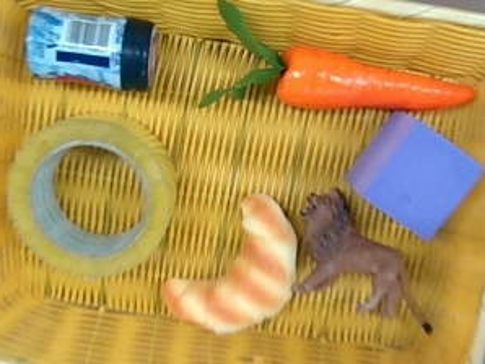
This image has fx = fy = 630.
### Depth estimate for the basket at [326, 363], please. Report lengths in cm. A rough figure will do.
49 centimeters

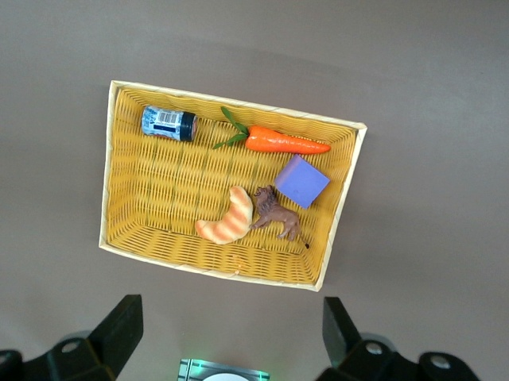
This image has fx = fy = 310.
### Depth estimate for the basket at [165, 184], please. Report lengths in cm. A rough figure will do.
55 centimeters

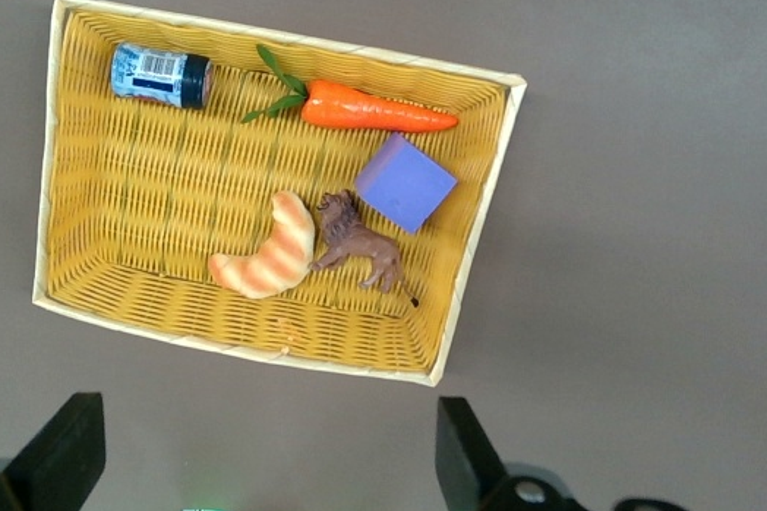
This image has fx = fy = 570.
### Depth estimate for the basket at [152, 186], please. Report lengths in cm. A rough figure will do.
55 centimeters

